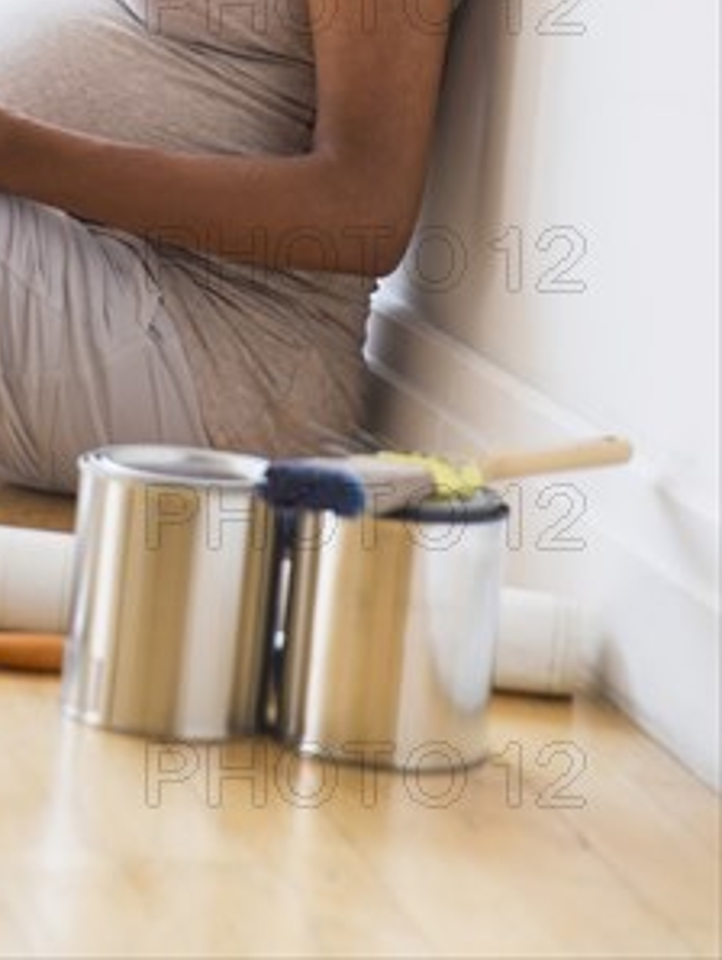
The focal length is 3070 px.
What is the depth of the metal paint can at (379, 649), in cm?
207.0
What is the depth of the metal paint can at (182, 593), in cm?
208.8
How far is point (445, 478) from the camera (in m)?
2.119
